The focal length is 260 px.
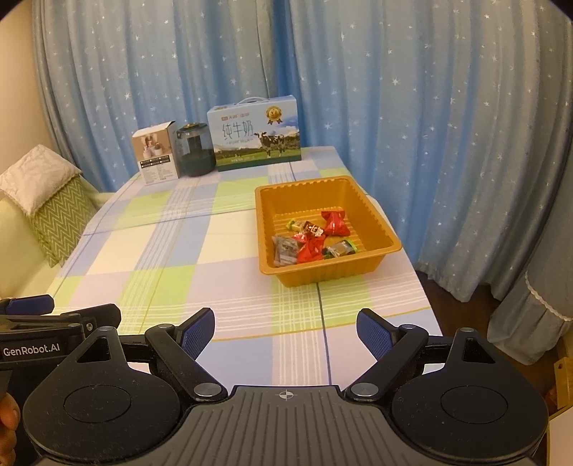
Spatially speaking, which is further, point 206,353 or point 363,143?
point 363,143

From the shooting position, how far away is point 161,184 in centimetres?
82.4

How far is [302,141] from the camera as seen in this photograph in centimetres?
98.1

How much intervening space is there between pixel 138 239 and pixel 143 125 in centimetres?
84.2

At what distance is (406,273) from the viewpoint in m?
0.42

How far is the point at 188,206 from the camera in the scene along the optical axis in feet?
2.23

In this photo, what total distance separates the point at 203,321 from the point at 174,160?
32.59 inches

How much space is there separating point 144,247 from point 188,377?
22.77 inches

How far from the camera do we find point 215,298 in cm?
42.7

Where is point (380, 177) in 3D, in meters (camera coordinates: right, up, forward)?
(0.386, 0.283, 1.012)

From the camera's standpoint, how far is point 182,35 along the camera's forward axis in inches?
30.90

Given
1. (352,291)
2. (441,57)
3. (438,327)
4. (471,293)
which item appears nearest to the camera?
(438,327)

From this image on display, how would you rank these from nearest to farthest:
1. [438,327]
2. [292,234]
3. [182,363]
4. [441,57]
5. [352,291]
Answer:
[182,363]
[438,327]
[352,291]
[292,234]
[441,57]

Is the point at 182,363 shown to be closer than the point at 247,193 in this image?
Yes

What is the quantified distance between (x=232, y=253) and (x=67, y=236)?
1.20 metres

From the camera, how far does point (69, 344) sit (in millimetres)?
107

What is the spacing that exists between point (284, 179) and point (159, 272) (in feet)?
1.40

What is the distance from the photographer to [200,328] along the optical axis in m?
0.11

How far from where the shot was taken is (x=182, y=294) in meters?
0.44

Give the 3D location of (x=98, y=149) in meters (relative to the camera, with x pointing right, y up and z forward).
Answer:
(-1.078, 0.570, 1.211)

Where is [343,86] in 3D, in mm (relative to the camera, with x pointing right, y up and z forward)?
(209, 576, 827)

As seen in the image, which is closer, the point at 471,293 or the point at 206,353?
the point at 206,353

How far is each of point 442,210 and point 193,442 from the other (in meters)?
1.29
